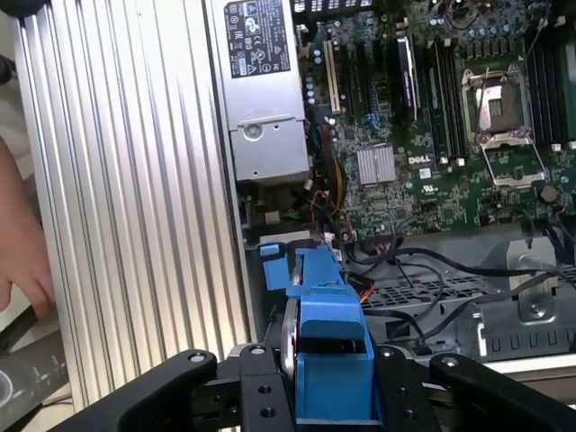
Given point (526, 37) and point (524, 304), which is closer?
point (524, 304)

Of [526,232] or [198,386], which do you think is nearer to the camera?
[198,386]

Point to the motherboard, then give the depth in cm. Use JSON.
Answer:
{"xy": [432, 136], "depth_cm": 44.7}

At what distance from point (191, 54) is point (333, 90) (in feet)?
0.664

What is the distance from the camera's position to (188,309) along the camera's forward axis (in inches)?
19.59

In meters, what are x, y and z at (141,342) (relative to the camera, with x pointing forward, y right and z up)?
(0.499, -0.205, -0.171)

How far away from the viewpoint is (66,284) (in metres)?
0.517

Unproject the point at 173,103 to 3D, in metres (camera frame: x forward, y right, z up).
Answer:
(0.486, -0.156, 0.161)

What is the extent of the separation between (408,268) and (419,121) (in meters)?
0.190

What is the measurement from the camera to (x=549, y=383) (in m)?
0.349

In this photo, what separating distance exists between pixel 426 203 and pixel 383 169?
0.225ft

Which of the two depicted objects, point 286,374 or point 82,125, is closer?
point 286,374

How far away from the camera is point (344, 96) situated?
0.443 metres

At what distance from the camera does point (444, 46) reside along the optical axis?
16.85 inches

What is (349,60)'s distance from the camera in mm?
449

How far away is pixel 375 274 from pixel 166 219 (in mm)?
294

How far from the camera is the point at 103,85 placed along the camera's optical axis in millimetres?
489

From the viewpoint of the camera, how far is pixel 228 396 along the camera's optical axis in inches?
4.11
